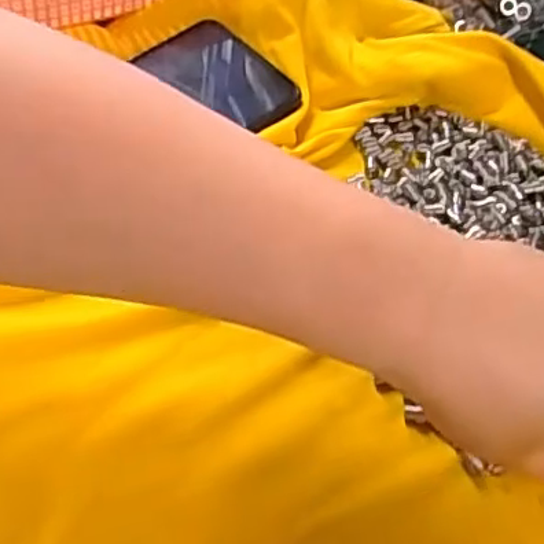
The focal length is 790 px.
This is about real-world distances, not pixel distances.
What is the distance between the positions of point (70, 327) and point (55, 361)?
16mm

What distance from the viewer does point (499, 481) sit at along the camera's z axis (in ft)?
1.007

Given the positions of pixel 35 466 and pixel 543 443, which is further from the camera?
pixel 35 466

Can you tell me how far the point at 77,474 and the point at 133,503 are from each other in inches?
0.92

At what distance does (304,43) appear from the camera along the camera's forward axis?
420 mm

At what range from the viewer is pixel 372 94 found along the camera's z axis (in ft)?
1.359

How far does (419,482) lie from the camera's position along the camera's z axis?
12.09 inches

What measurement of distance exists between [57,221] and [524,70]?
293 mm

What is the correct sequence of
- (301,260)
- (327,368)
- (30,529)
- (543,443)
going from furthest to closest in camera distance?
1. (327,368)
2. (30,529)
3. (543,443)
4. (301,260)

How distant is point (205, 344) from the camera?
335 mm

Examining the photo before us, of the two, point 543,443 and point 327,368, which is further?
point 327,368

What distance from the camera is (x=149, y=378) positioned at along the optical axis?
12.83 inches

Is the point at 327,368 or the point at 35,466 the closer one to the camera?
the point at 35,466

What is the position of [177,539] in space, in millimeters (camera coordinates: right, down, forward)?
(-32, 92, 286)

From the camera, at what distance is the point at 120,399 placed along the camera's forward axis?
1.049 ft

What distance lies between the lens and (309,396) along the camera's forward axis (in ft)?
1.066

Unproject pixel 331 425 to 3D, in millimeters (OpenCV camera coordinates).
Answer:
(24, 60, 319)

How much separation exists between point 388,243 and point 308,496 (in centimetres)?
12.0

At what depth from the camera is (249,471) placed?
30.3 centimetres

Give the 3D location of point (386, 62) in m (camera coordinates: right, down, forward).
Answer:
(0.063, -0.114, 0.418)

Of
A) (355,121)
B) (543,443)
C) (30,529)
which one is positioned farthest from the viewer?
(355,121)

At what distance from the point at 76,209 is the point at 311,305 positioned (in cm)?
7.0

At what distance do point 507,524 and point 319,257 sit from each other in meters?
0.147
